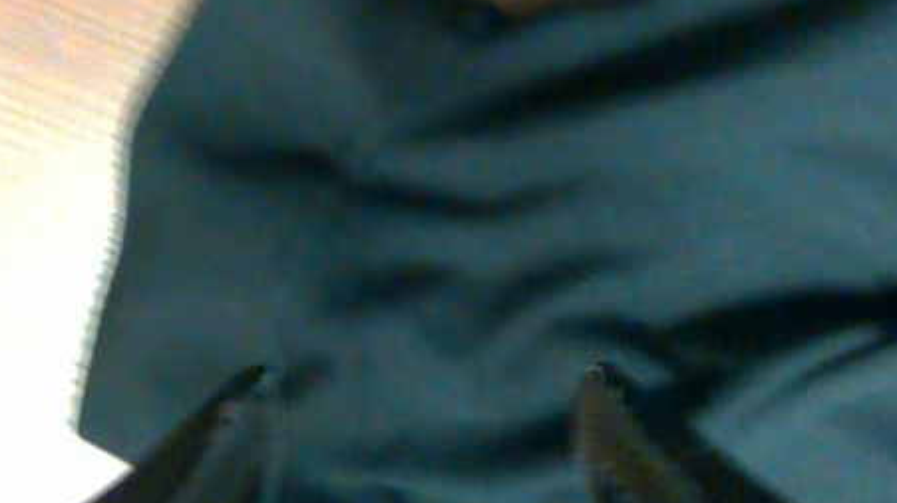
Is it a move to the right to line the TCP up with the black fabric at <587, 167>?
Yes

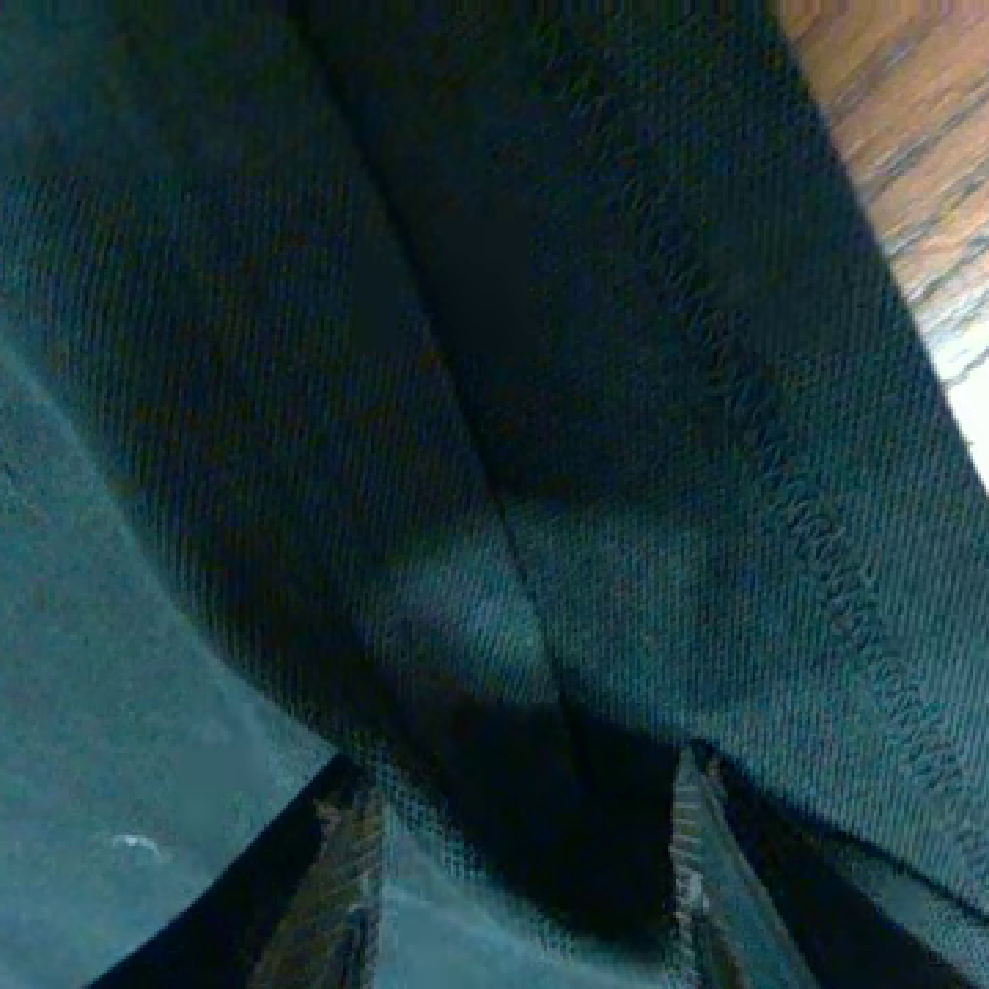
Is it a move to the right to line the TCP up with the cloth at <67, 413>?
No

